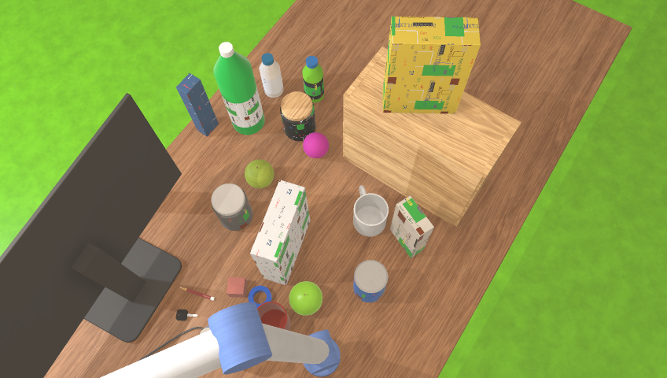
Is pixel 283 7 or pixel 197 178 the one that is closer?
pixel 197 178

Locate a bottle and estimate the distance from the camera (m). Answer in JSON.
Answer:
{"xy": [270, 75], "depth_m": 1.395}

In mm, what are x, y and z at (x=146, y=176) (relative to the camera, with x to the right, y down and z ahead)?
(-390, -27, 1130)

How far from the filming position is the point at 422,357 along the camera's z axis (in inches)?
47.75

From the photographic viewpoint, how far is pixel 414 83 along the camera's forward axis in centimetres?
102.8

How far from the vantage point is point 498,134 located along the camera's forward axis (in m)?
1.103

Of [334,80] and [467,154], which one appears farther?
[334,80]

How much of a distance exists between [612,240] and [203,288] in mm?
1654

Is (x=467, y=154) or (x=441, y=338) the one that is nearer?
(x=467, y=154)

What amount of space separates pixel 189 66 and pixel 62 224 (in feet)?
5.547

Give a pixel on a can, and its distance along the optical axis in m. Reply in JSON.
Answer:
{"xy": [370, 280], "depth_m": 1.171}

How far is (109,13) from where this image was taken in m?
2.629

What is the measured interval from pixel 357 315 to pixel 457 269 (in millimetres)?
263

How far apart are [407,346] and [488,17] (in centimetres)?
97.2

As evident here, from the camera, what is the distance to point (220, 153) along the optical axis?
1.422 meters

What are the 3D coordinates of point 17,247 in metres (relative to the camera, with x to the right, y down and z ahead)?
(-0.504, 0.093, 0.863)

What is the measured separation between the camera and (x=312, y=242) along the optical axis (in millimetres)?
1322

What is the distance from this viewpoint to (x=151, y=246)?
1314 millimetres

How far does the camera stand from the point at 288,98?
134.9 cm

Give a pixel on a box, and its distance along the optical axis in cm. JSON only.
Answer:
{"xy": [429, 63], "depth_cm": 96.8}
